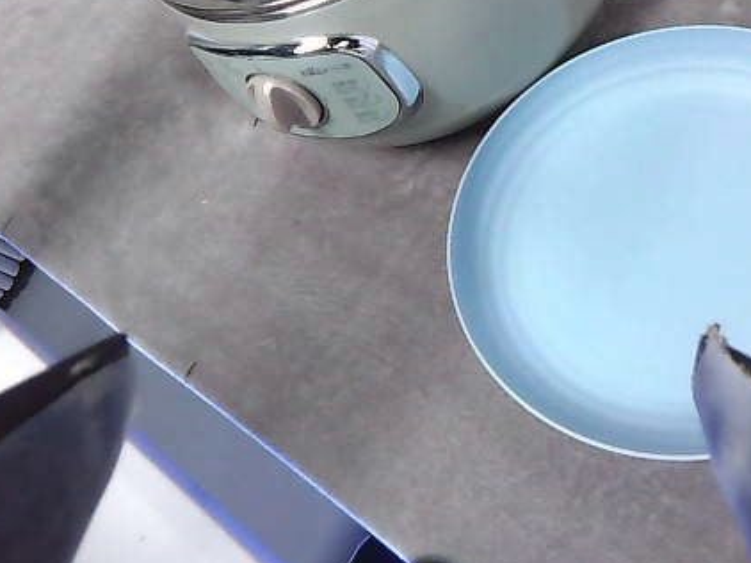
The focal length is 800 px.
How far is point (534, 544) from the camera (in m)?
0.337
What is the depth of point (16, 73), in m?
0.655
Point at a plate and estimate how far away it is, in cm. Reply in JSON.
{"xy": [691, 177], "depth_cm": 37.2}
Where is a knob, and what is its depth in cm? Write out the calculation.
Pixel: (283, 104)
Endpoints: (247, 86), (320, 123)
Span in pixels = √((320 − 247)² + (123 − 86)²) = 82 px
Actual span ≈ 3.9 cm
Distance from the camera = focal length × actual span ÷ span in pixels = 800 × 3.9 ÷ 82 = 38.0 cm
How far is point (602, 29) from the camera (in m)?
0.435
